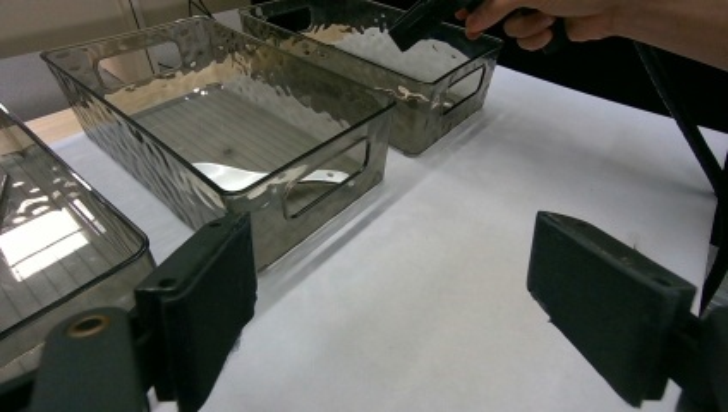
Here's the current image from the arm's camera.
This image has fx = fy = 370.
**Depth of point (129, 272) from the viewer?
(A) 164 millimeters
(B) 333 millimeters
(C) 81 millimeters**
(A) 164 millimeters

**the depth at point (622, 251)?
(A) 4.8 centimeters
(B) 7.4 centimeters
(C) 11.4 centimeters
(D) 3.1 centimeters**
(B) 7.4 centimeters

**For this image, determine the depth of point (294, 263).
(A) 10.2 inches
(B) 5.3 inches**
(A) 10.2 inches

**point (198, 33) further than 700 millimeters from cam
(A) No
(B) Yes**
(A) No

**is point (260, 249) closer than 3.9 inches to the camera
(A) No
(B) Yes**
(A) No

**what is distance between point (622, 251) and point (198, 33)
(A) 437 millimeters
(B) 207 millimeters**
(A) 437 millimeters

